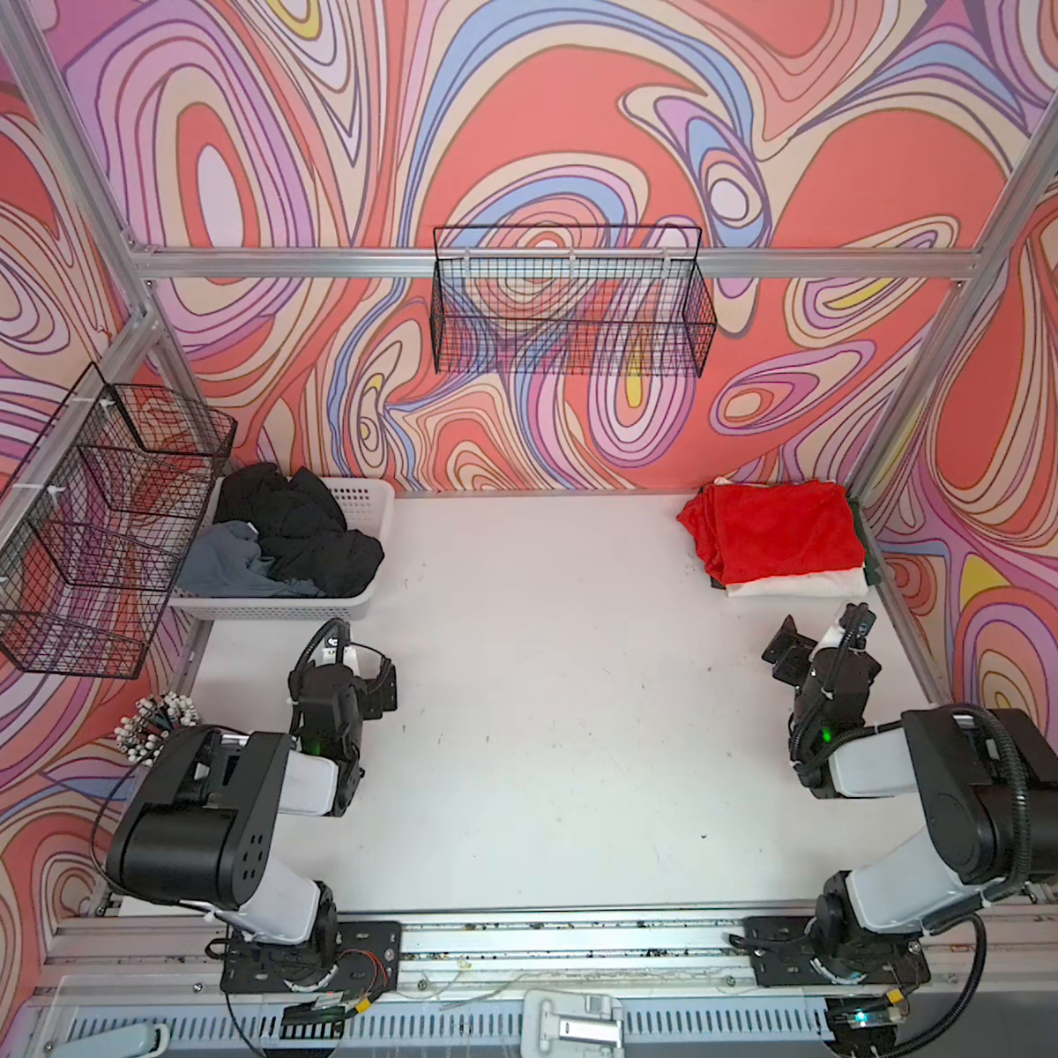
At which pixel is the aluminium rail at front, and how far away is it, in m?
(92, 962), 0.755 m
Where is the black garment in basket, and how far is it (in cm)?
(300, 525), 106.8 cm
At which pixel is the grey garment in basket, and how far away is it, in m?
(226, 560), 1.014 m
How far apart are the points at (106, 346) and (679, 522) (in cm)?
92.7
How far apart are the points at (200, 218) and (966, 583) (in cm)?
124.9
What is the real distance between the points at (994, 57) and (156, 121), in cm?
102.6
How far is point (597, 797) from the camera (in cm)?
87.4
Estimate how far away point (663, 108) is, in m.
0.822
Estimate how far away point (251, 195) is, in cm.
87.9
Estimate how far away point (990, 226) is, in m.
0.905
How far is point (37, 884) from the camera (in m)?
0.742
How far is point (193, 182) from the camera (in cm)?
86.5
